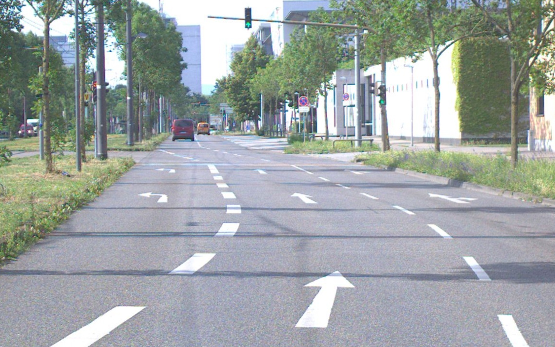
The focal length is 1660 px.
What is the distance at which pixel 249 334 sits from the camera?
1245cm

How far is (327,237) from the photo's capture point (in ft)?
75.8

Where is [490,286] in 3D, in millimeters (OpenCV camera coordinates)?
(2116, 1111, 16429)

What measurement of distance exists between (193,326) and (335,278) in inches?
173

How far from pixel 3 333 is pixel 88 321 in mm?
1058

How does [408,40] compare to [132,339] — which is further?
[408,40]

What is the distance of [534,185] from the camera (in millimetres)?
35883

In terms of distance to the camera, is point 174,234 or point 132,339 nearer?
point 132,339

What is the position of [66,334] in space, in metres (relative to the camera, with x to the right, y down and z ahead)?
(-1.56, 1.19, 12.29)

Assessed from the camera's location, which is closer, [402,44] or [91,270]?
[91,270]

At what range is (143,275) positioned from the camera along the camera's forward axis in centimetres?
1714

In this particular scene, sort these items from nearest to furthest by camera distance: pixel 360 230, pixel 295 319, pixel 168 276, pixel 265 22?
1. pixel 295 319
2. pixel 168 276
3. pixel 360 230
4. pixel 265 22

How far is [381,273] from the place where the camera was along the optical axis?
17810 mm

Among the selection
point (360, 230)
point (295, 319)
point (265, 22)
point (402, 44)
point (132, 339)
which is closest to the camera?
point (132, 339)

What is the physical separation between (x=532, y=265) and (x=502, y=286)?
2.65m

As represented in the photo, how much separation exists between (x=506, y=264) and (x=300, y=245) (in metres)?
3.33

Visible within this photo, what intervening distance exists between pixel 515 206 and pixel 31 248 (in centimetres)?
1454

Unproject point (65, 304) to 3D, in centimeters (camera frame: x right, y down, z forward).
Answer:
(-183, 113, 1433)

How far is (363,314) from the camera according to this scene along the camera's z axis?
13.9 metres

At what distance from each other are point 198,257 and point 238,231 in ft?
15.5

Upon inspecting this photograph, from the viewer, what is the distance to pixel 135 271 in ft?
58.0

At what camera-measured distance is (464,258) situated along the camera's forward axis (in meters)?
19.9

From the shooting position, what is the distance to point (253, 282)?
16.4m
